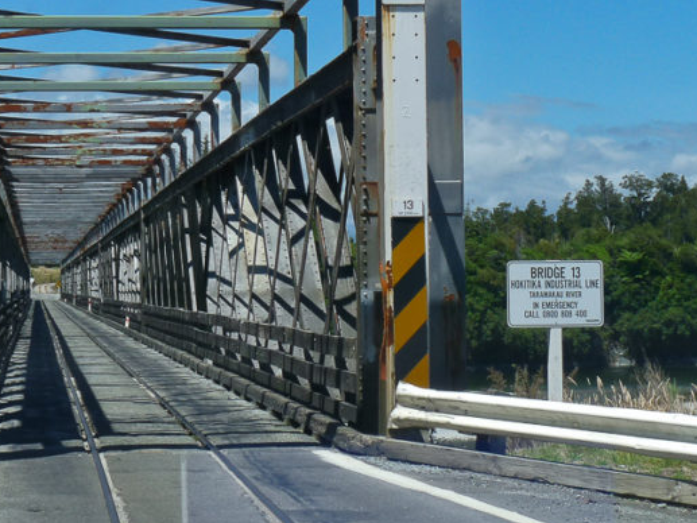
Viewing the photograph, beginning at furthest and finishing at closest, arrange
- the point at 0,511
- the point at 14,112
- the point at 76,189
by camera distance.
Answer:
the point at 76,189, the point at 14,112, the point at 0,511

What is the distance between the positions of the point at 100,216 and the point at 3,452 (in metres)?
44.3

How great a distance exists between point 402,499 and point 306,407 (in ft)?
17.6

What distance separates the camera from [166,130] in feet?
92.4

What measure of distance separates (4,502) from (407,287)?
4.29 meters

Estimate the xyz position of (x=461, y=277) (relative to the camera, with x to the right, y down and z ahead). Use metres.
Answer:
(1.04, 0.14, 11.35)

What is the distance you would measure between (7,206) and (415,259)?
1260 inches

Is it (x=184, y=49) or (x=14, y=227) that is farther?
(x=14, y=227)

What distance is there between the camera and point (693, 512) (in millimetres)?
8168

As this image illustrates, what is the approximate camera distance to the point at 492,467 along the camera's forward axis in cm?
981

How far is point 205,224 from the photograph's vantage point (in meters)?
22.3

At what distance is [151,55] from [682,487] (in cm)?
1331

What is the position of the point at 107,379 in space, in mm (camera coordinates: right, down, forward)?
(-4336, 2126, 21435)

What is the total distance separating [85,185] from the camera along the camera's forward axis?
4159 centimetres

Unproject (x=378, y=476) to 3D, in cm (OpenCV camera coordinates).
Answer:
(23, 169, 956)

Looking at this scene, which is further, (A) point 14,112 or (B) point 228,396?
(A) point 14,112

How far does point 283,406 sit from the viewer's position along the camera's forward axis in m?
14.1

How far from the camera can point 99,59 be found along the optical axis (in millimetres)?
19025

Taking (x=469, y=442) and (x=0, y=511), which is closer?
(x=0, y=511)

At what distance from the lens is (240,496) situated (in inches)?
340

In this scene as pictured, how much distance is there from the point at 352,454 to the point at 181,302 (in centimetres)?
1575

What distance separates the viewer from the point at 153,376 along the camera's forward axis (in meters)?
22.2

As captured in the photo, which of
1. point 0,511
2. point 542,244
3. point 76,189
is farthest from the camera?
point 542,244
